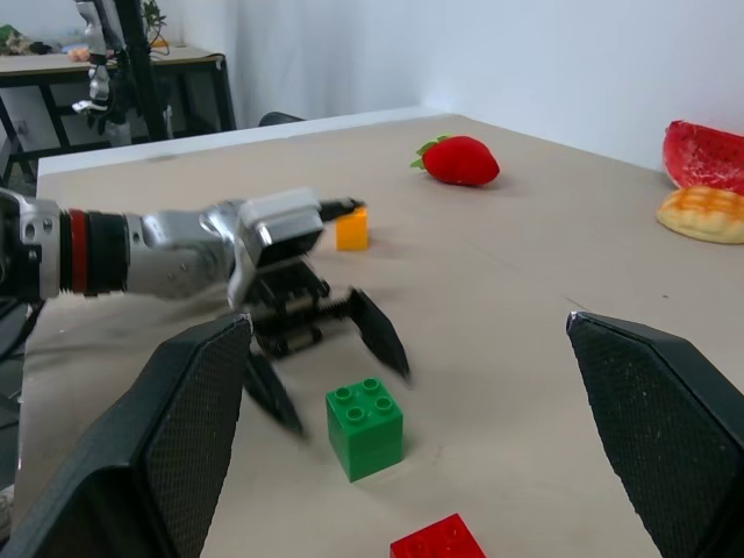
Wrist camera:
How big is the toy strawberry seen at 456,159 along its longest side? Use a full sentence. Answer: The longest measurement of the toy strawberry seen at 456,159 is around 0.098m.
Determine the physical width of the toy strawberry seen at 456,159. Use a full sentence. Answer: The real-world width of the toy strawberry seen at 456,159 is close to 0.061m.
Which object lies further away from the lens, the red cube seen at 445,539 or the toy strawberry seen at 456,159? Use a full sentence. Answer: Of the red cube seen at 445,539 and the toy strawberry seen at 456,159, the one with the larger depth is the toy strawberry.
